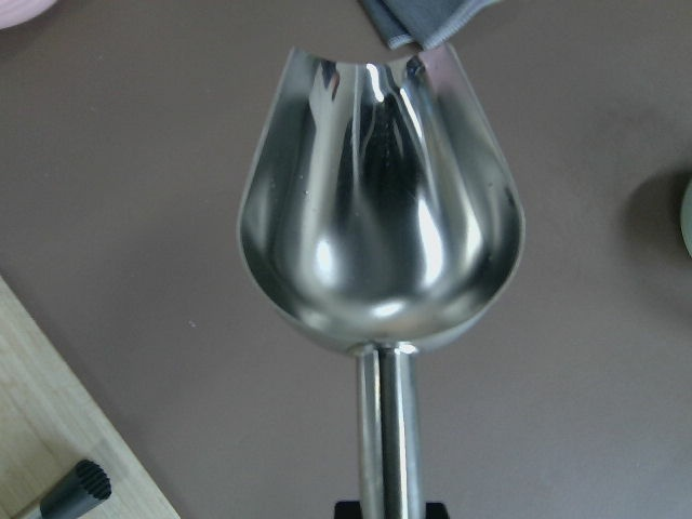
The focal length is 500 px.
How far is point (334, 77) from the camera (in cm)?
15.9
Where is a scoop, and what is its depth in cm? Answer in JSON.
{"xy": [381, 226], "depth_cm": 14.3}
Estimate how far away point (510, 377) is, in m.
0.40
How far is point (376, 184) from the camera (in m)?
0.15
